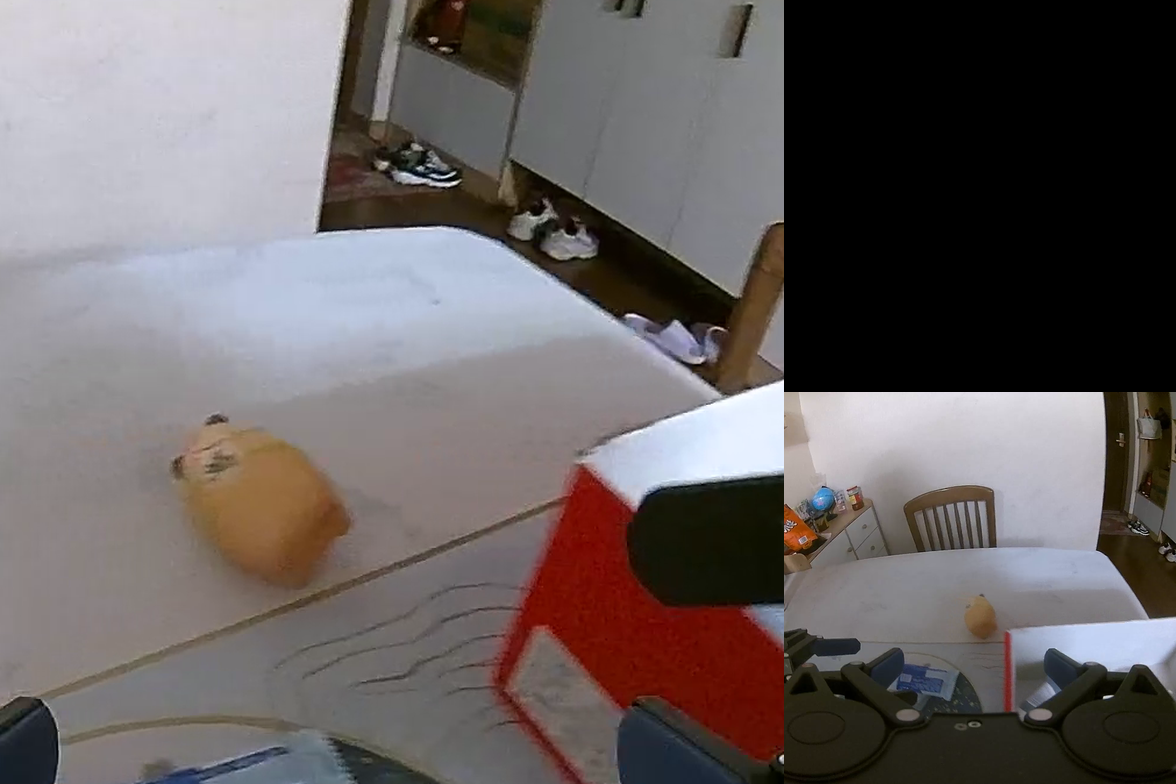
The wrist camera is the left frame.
foreground pick, the orange plush toy @ (x=264, y=505) vs the red-and-white box @ (x=652, y=642) = red-and-white box
physical length of the orange plush toy @ (x=264, y=505) (cm) = 7.2
grip width for the orange plush toy @ (x=264, y=505) (cm) = 5.0
